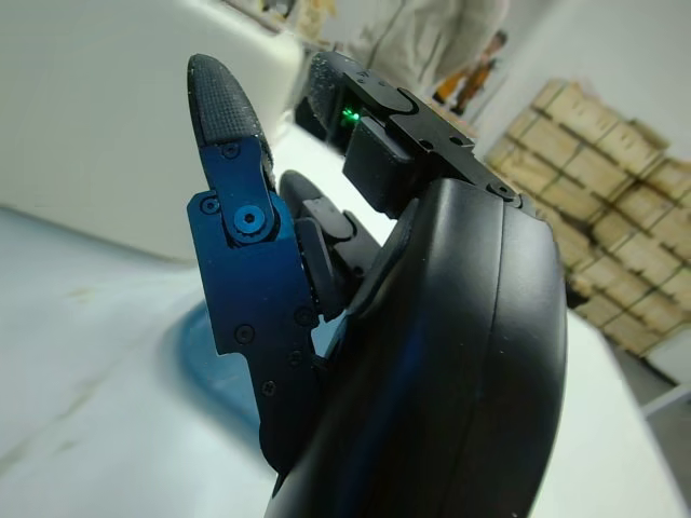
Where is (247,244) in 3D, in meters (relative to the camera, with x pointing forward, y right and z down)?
(0.071, -0.019, -0.002)

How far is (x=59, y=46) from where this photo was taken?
145 mm

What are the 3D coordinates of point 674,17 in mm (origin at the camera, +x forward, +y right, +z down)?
(2076, 2348, -1631)

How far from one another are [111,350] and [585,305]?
125.46 inches

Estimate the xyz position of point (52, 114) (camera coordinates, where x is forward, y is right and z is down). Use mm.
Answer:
(163, -144, -71)

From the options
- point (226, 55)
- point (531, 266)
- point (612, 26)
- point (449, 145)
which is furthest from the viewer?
point (612, 26)

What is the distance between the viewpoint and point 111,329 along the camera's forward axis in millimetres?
182

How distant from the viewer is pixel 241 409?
7.31 inches

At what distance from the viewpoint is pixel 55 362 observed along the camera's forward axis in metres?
0.157

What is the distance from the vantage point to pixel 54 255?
0.637ft

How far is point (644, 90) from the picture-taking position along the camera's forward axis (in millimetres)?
2241

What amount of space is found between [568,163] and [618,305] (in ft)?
3.805

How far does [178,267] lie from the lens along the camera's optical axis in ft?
0.767

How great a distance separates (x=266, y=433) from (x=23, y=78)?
0.201 meters

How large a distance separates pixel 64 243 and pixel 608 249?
3120mm

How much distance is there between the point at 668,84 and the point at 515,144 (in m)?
1.062

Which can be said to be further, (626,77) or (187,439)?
(626,77)

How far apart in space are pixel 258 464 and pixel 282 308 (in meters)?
0.145

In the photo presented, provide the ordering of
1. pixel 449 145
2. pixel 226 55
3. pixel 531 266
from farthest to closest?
1. pixel 226 55
2. pixel 449 145
3. pixel 531 266

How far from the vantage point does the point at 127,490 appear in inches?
5.44

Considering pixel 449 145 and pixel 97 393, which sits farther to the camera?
pixel 97 393

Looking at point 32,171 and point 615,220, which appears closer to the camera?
point 32,171

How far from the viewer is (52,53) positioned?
0.147 metres
